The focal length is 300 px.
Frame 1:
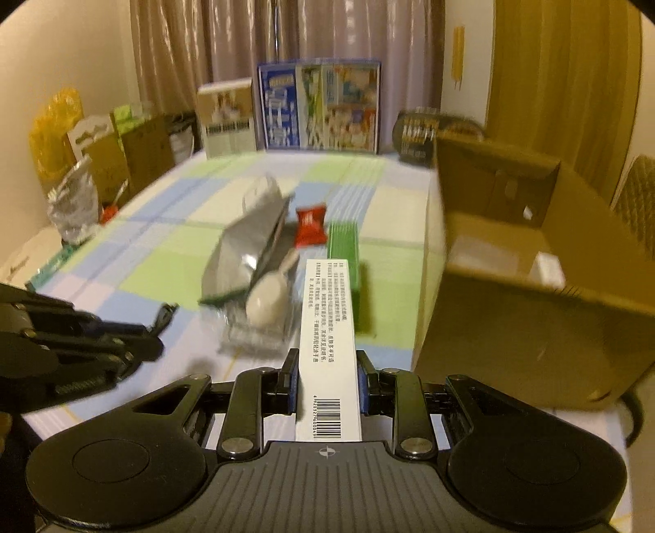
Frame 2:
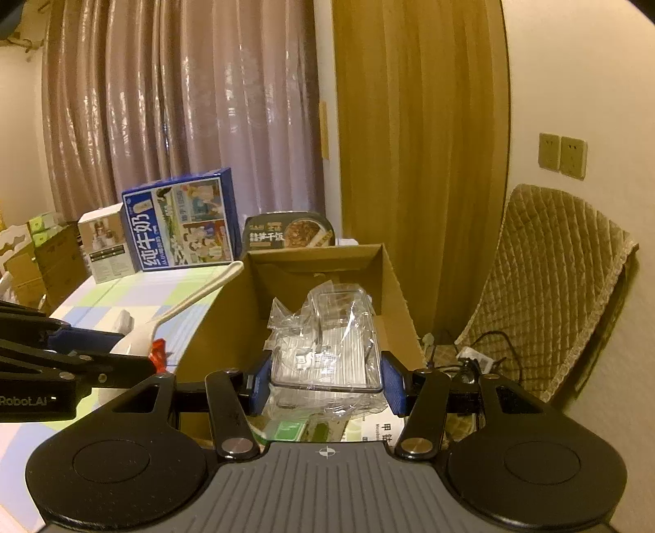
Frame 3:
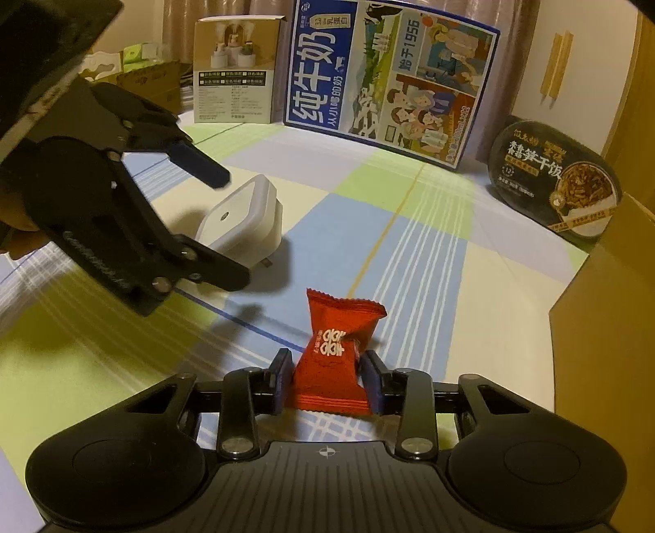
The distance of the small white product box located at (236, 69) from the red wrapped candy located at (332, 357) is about 17.5 inches.
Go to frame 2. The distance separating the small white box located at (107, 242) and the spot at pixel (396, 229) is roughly 31.1 inches.
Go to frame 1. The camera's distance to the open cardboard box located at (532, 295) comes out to 5.6 inches.
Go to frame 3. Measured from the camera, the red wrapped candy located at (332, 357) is 5.8 inches away.
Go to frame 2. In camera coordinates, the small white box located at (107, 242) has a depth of 25.6 inches.
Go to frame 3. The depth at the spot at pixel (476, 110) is 12.7 inches.
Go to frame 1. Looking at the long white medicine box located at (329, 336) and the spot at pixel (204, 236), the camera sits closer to the long white medicine box located at (329, 336).
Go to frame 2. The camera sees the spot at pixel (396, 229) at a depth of 32.5 inches.
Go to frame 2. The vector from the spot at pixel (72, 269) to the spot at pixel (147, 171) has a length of 26.3 inches.
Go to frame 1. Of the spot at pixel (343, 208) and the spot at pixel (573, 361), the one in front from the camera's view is the spot at pixel (573, 361).
